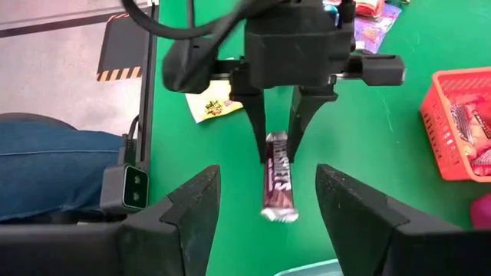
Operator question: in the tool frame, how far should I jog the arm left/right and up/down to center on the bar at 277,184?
0.018 m right, 0.061 m down

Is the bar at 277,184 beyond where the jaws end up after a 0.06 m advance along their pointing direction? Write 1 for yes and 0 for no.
1

